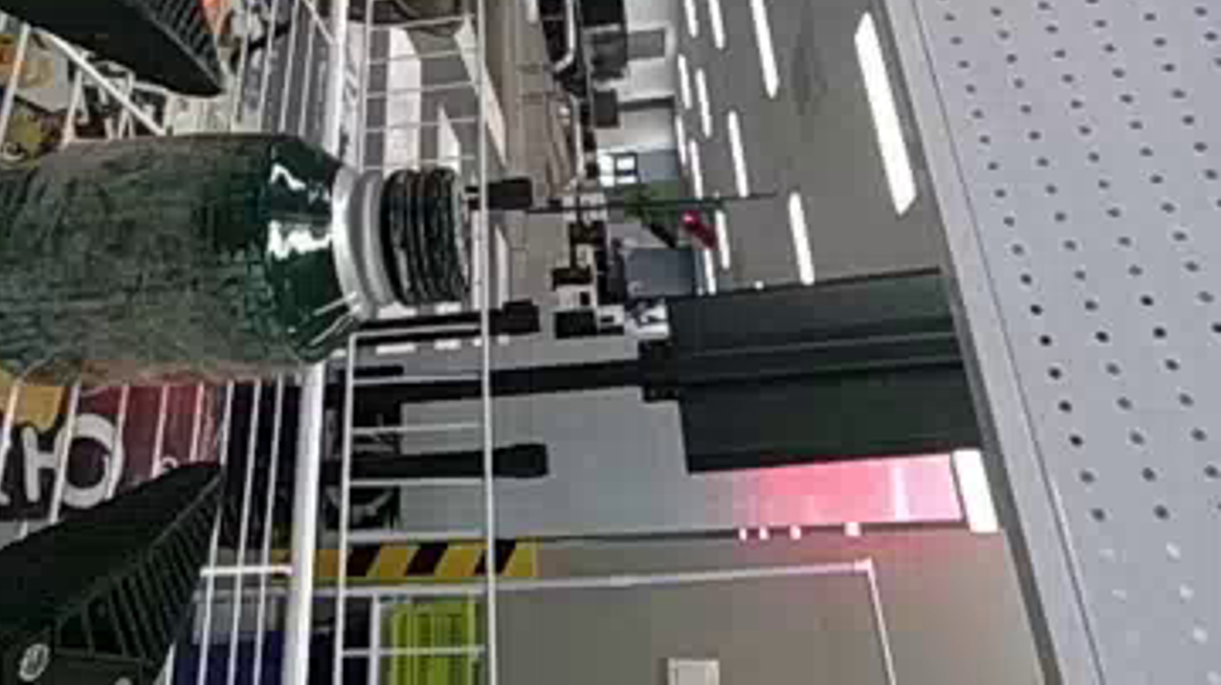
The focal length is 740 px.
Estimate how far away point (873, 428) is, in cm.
126.7
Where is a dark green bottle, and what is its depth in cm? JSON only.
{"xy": [174, 259], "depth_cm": 18.0}
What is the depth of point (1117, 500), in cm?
32.5
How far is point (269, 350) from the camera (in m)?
0.190
